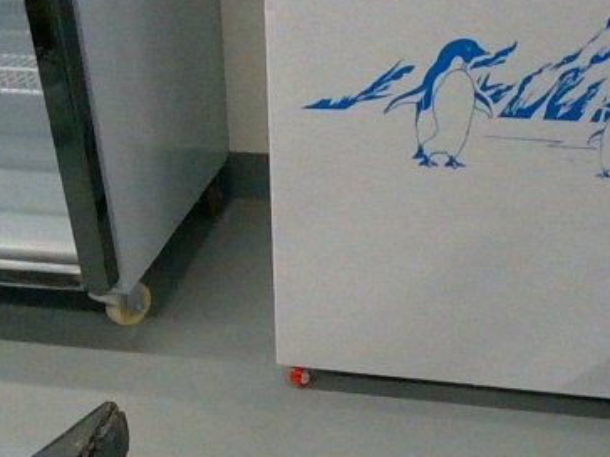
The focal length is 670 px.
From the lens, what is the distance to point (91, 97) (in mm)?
759

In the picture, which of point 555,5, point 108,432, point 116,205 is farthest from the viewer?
point 116,205

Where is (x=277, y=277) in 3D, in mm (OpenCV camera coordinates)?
(-32, 58, 795)

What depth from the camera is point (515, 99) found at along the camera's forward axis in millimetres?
649

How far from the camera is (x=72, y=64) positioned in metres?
0.74

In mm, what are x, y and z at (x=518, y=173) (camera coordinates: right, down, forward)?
(217, -56, 679)

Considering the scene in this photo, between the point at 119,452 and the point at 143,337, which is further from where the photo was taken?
the point at 143,337

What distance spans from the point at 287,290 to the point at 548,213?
309 mm

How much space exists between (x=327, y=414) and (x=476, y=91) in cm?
43.3

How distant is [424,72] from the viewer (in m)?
0.66

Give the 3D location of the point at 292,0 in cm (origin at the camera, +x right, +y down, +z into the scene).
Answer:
(-1.1, -21.4, 65.5)

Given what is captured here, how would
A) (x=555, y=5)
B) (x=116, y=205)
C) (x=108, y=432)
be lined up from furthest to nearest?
(x=116, y=205) → (x=555, y=5) → (x=108, y=432)

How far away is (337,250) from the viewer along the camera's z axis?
2.491 feet

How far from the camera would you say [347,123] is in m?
0.69

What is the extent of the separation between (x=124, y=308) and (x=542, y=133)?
63.4cm

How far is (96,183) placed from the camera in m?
0.80

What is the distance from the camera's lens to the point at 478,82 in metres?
0.65

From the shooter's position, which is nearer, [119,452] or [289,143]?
[119,452]

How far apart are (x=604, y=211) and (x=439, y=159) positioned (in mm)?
178

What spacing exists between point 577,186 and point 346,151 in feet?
0.78

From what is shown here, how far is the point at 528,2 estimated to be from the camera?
61.6 cm

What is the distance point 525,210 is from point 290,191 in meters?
0.25

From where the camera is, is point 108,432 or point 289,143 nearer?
point 108,432
